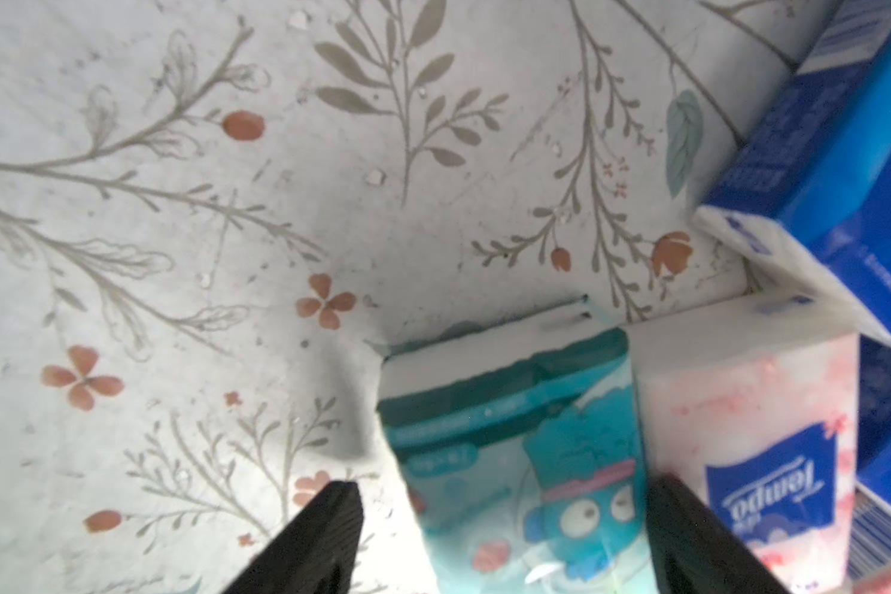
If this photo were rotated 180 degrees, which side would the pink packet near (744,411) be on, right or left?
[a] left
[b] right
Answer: a
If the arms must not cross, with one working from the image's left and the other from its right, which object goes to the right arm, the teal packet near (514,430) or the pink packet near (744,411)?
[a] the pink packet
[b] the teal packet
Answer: a
